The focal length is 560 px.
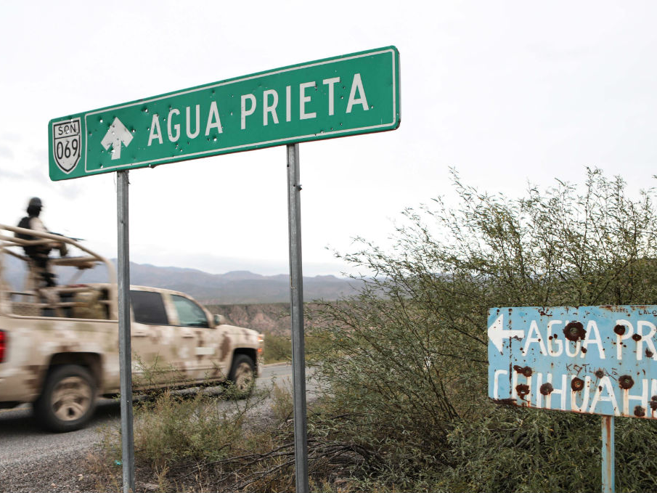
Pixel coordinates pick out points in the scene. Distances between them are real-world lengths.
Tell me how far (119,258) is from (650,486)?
130 inches

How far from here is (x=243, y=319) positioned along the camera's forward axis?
3114cm

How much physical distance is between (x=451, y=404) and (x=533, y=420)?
41.5 inches

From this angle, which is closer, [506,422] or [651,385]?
[651,385]

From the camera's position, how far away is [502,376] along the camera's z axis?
2.57m

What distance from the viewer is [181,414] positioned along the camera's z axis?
5.13 metres

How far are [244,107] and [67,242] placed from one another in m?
4.40

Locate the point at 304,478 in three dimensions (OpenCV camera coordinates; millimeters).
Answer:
(-117, 1139, 2739)

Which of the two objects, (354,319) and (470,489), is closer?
(470,489)

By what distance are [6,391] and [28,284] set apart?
145 centimetres

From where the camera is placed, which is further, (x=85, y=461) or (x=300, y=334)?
(x=85, y=461)

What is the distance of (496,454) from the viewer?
3088 millimetres

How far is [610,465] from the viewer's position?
2.36 m

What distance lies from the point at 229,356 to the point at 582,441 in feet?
21.8

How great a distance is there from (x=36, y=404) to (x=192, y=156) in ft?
14.7

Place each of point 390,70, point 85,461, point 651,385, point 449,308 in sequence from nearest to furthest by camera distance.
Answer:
point 651,385
point 390,70
point 449,308
point 85,461

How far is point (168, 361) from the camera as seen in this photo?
771cm

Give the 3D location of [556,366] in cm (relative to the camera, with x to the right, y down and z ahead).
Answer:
(101, 53, 243)

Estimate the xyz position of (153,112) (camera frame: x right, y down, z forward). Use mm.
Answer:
(-1064, -819, 3425)

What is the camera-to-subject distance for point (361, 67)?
107 inches

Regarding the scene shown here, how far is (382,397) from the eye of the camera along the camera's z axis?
4.04 m

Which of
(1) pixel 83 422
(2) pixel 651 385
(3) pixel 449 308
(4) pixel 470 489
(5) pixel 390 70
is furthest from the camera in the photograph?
(1) pixel 83 422

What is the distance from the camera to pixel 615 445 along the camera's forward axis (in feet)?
9.59
